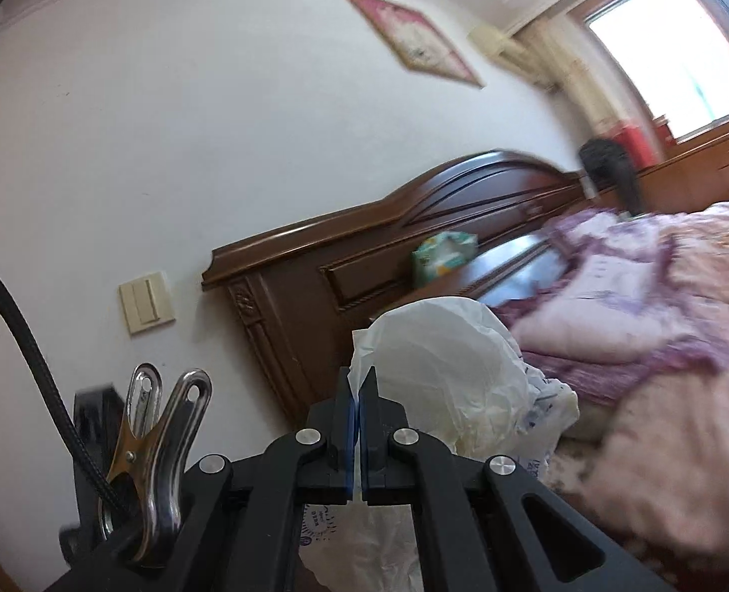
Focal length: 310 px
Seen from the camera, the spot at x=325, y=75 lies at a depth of 73.2 centimeters.
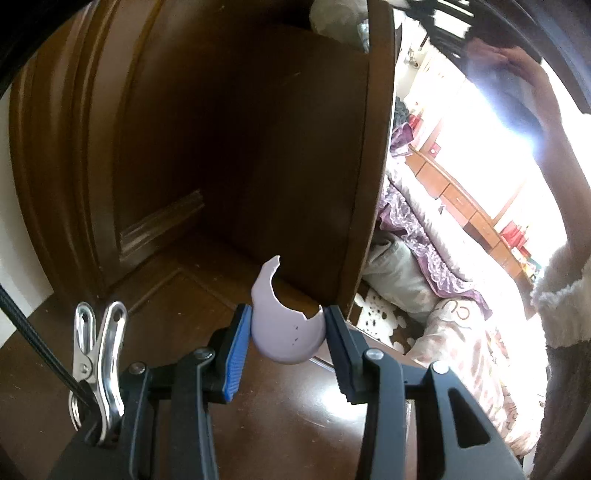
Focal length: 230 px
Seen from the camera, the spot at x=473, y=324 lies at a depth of 29.1 centimeters.
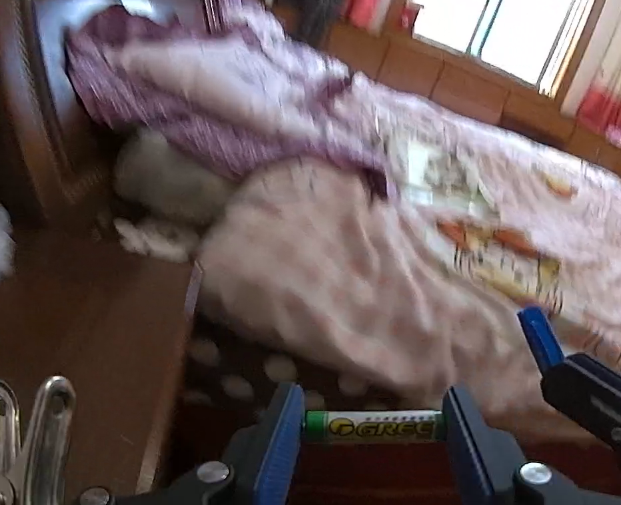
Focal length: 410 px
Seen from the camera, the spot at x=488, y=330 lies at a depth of 41.0 centimeters.
